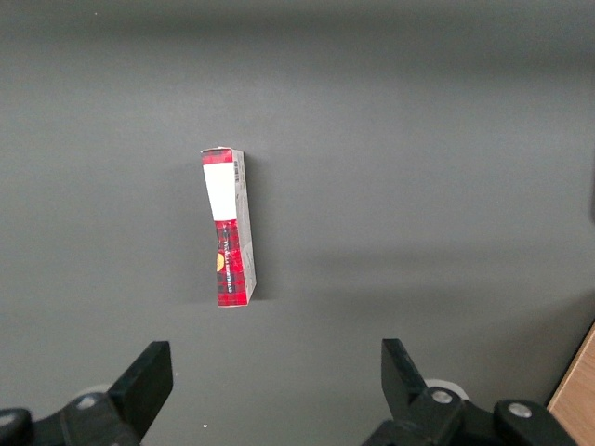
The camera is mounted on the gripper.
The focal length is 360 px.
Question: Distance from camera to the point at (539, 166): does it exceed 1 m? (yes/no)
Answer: no

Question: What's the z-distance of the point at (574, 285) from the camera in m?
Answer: 0.555 m

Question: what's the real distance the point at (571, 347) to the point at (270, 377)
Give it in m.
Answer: 0.490 m

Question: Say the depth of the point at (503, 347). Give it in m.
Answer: 0.578 m

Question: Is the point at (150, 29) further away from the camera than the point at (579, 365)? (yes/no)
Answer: no

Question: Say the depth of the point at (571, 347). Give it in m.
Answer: 0.580 m

